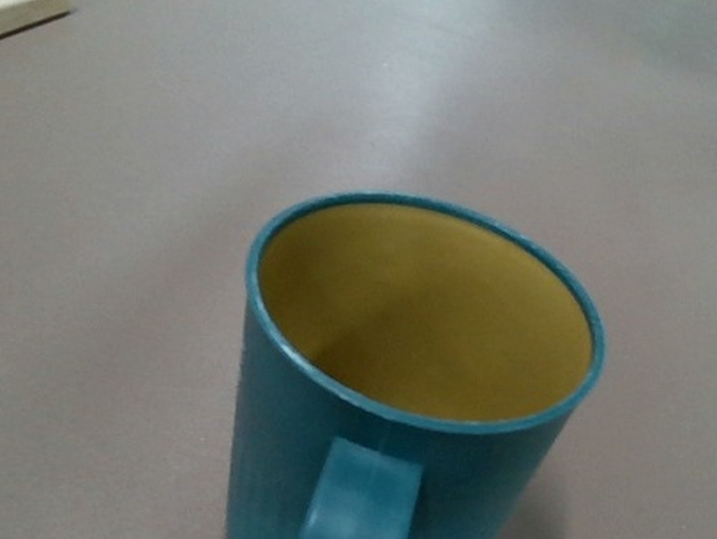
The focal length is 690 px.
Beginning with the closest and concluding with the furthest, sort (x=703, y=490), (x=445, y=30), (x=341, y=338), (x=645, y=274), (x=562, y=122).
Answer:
(x=341, y=338), (x=703, y=490), (x=645, y=274), (x=562, y=122), (x=445, y=30)

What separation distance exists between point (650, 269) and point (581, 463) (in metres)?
0.169

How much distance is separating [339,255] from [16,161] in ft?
0.724

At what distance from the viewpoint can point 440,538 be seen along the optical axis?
5.61 inches

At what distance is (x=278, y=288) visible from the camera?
0.167 metres

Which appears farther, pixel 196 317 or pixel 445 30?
pixel 445 30

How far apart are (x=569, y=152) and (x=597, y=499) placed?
1.018 feet

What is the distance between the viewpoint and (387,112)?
0.479m

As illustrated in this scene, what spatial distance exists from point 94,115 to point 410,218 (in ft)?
0.860

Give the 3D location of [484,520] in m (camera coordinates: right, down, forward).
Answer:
(0.028, 0.056, 0.147)

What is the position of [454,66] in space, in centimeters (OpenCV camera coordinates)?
(8.1, -16.8, 58.8)

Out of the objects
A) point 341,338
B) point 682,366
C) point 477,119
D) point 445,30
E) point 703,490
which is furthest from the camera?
point 445,30

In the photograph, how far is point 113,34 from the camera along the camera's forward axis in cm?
48.2

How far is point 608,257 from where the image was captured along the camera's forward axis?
379 mm

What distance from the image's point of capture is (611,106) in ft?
1.959

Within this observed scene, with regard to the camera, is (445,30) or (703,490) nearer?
(703,490)

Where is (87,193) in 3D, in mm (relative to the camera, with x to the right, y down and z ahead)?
(-124, -34, 321)

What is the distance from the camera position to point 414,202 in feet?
0.605

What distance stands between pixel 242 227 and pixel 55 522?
0.552 ft

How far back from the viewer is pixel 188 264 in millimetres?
294

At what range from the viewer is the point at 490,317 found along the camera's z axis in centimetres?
18.6

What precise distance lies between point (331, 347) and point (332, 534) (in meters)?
0.089
